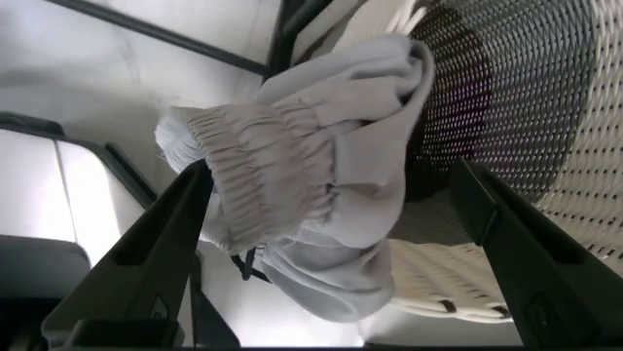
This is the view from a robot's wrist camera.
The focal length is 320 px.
Question: Looking at this photo, is the spot at pixel (530, 64) farther from the camera than the spot at pixel (101, 168)?
[a] No
[b] Yes
Answer: b

Question: I'd like to know which is nearer the camera: the spot at pixel (205, 61) or the spot at pixel (609, 185).
[a] the spot at pixel (205, 61)
[b] the spot at pixel (609, 185)
Answer: b

Question: i need the depth for the spot at pixel (95, 175)
[a] 150 mm
[b] 302 mm
Answer: b

Question: Estimate how far the spot at pixel (47, 181) lies from the spot at pixel (530, 64) in the physical scene.
[a] 424 mm
[b] 662 mm
Answer: b

Question: What depth does the camera see the spot at pixel (47, 181) at?
[a] 636 mm
[b] 296 mm
Answer: b

Question: How far do you reckon the spot at pixel (101, 168) is from the spot at pixel (413, 256)?
[a] 303 mm
[b] 148 mm
Answer: a

